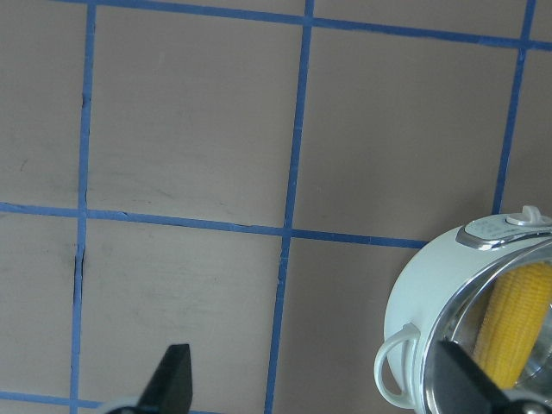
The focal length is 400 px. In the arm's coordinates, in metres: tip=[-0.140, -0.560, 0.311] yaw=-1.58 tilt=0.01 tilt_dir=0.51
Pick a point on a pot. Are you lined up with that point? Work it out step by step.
Pot: pixel (431, 285)
Spot straight below the gripper: (290, 231)
Offset right in the image ≈ 0.132 m
Offset up in the image ≈ -0.038 m
Image right, in the arm's axes = (cos(yaw), sin(yaw)) = (cos(-1.58), sin(-1.58)) = (-0.009, -1.000)
Image up, in the arm's axes = (-sin(yaw), cos(yaw)) = (1.000, -0.009)
Move = offset right × image right + offset up × image up = 0.132 × (-0.009, -1.000) + (-0.038) × (1.000, -0.009) = (-0.039, -0.132) m
New position = tip + move = (-0.140, -0.560) + (-0.039, -0.132) = (-0.179, -0.692) m
Length of the move = √((-0.039)² + (-0.132)²) = 0.138 m
Lined up (within 0.02 m)? 0.138 ≥ 0.02, so no
